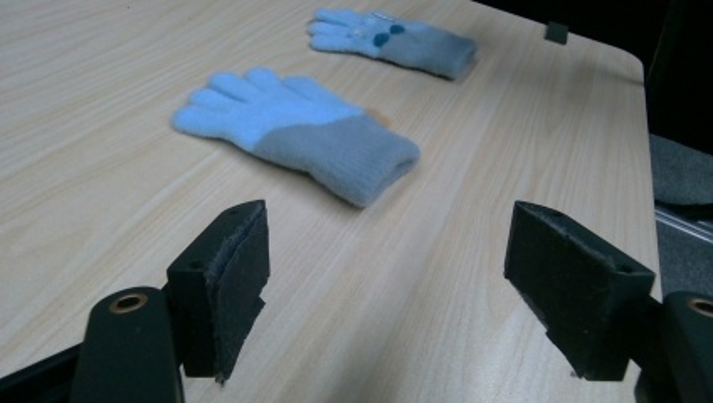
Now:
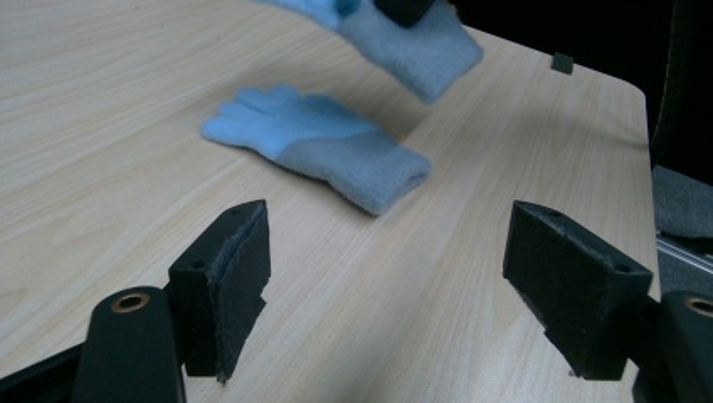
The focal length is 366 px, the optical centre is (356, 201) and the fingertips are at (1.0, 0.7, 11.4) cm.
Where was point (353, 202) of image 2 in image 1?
[337, 194]
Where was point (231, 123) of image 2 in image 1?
[204, 112]
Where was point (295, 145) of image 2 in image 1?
[273, 134]
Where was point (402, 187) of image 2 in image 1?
[389, 175]
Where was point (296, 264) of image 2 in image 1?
[279, 263]
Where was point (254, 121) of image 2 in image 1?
[229, 110]
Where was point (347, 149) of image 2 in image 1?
[330, 137]
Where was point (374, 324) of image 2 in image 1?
[362, 326]
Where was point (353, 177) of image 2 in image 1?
[337, 167]
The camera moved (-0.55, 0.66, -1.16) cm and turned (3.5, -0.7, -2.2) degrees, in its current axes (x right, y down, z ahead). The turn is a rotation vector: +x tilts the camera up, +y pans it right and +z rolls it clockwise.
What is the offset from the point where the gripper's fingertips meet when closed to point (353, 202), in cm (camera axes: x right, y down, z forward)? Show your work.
Same point in image 1: (337, 194)
Lens distortion: small
Corrected for the turn = (337, 194) rotated by (-3.5, 0.7, 2.2) degrees = (341, 216)
Disparity in y = 216 − 202 = 14 px
Pixels from centre = 216 − 201 = 15 px
Depth = (focal length × move down − pixels from centre × move ahead) ÷ disparity = (366 × 0.66 − 15 × (-1.16)) ÷ 14 = (241.56 − (-17.4)) ÷ 14 = 258.96 ÷ 14 = 18.5 cm
Right of the camera = (x − centre x) × depth ÷ focal length = (353 − 356) × 18.5 ÷ 366 = -0.2 cm
Down from the camera = (y − centre y) × depth ÷ focal length = (202 − 201) × 18.5 ÷ 366 = 0.1 cm
From the fingertips = (right, down, depth) − fingertips = (-0.2, 0.1, 18.5) − (1.0, 0.7, 11.4) = (-1.2, -0.6, 7.1) cm
Is that point where the fingertips would close? no
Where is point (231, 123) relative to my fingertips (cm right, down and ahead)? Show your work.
Same point in image 1: (204, 112)
Lens distortion: small
Corrected for the turn = (204, 112) rotated by (-3.5, 0.7, 2.2) degrees = (214, 130)
Disparity in x = 214 − 231 = -17 px
Pixels from centre = 214 − 356 = -142 px
Depth = (focal length × move right − pixels from centre × move ahead) ÷ disparity = (366 × (-0.55) − (-142) × (-1.16)) ÷ (-17) = (-201.3 − 164.72) ÷ (-17) = -366.02 ÷ (-17) = 21.5 cm
Right of the camera = (x − centre x) × depth ÷ focal length = (231 − 356) × 21.5 ÷ 366 = -7.3 cm
Down from the camera = (y − centre y) × depth ÷ focal length = (123 − 201) × 21.5 ÷ 366 = -4.6 cm
From the fingertips = (right, down, depth) − fingertips = (-7.3, -4.6, 21.5) − (1.0, 0.7, 11.4) = (-8.3, -5.3, 10.1) cm
Is that point where the fingertips would close? no
